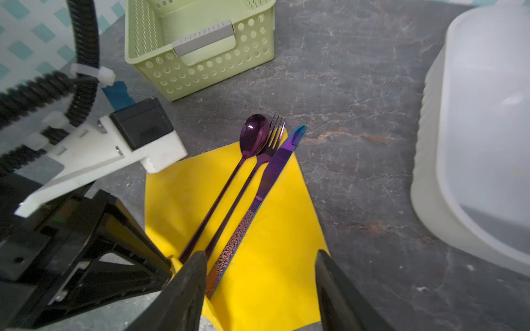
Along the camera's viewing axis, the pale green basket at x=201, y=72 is 0.283 metres out.
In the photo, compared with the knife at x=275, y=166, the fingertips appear lower.
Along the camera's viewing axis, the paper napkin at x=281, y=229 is 0.203 metres out.
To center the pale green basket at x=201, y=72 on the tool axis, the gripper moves 0.086 metres left and 0.070 metres up.
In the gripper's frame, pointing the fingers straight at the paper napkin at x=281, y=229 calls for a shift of 0.025 metres right and 0.068 metres down.
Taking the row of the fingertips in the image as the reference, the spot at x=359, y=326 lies below it.
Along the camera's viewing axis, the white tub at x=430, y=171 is 0.153 metres out.
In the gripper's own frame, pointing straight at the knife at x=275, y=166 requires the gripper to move down.
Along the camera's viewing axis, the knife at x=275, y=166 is 0.233 metres out.
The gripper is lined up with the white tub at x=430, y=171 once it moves 0.143 metres right and 0.009 metres up.
